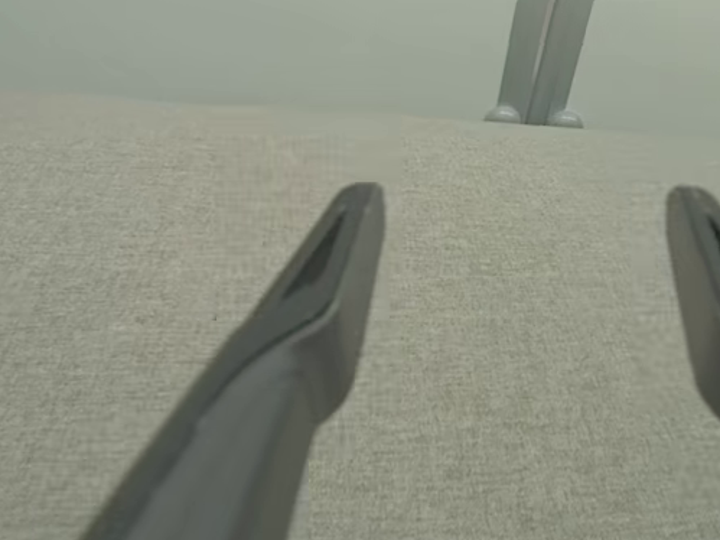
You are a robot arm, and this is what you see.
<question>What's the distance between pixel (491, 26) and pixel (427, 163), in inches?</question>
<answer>approx 14.5 in</answer>
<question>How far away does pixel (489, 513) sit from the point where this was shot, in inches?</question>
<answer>The camera is 8.1 in from pixel (489, 513).</answer>
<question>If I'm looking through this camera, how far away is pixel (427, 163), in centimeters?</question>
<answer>35.4 cm.</answer>
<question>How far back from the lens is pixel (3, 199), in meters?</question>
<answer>It's roughly 0.307 m from the lens.</answer>
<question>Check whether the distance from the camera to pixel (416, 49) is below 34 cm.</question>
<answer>No.</answer>
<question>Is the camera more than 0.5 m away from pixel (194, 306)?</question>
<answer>No.</answer>
